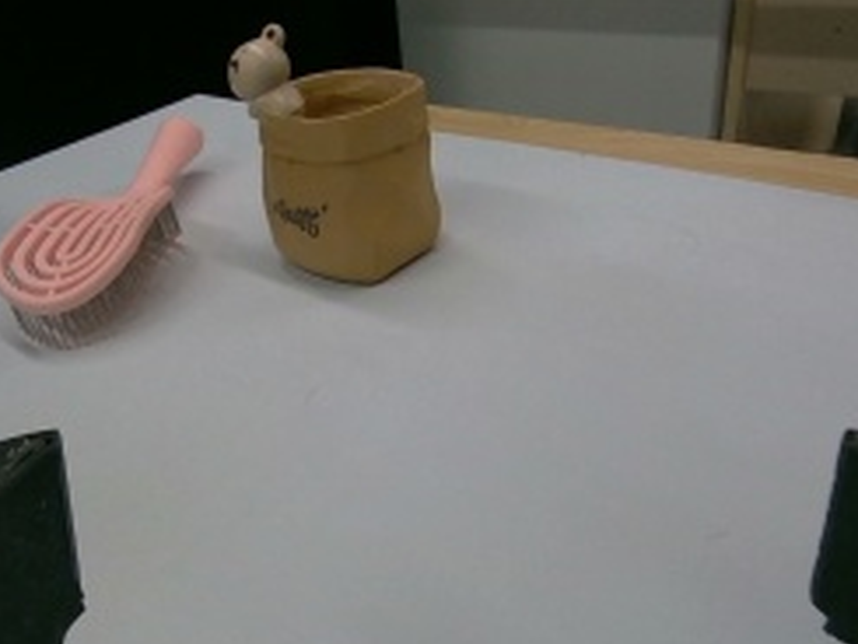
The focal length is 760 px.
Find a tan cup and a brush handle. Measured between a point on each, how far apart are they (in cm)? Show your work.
Tan cup: pixel (344, 152), depth: about 31.2 cm
Brush handle: pixel (180, 138), depth: about 48.3 cm
Difference in the image plane: about 12.9 cm
Depth difference = 48.3 - 31.2 = 17.1 cm
Straight-line distance = sqrt(difference in the image plane^2 + depth difference^2) = sqrt(12.9^2 + 17.1^2) = 21.4 cm
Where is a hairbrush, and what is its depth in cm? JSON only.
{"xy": [71, 253], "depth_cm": 35.4}
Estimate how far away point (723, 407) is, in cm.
24.6
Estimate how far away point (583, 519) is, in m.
0.22
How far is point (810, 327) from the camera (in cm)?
27.4
